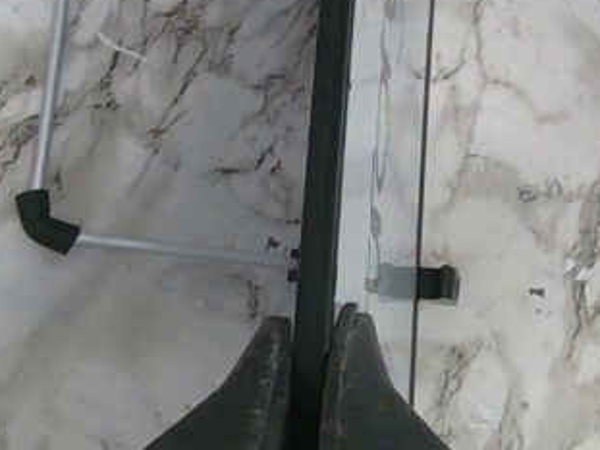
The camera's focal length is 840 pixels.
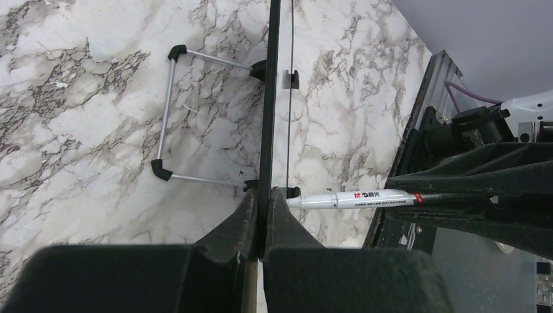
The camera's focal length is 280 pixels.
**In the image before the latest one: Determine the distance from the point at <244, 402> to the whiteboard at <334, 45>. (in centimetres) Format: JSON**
{"answer_cm": 6.2}

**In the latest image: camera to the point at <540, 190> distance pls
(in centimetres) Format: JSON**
{"answer_cm": 12.7}

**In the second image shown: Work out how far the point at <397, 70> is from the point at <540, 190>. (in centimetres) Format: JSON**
{"answer_cm": 51.7}

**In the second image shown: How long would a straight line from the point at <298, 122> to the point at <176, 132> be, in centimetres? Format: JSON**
{"answer_cm": 17.1}

